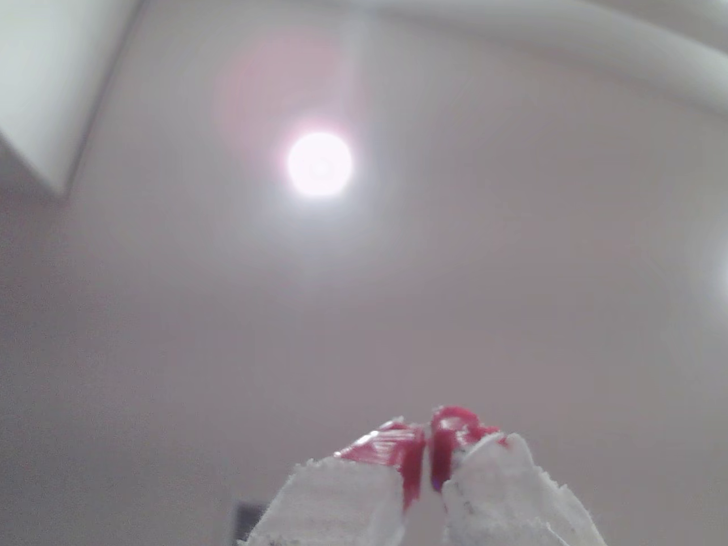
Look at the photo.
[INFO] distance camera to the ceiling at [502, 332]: 611 mm
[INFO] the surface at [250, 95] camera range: 630 mm
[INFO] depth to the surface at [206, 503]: 550 mm
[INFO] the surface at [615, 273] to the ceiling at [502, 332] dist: 133 mm
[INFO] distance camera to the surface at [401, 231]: 619 mm
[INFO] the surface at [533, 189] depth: 644 mm
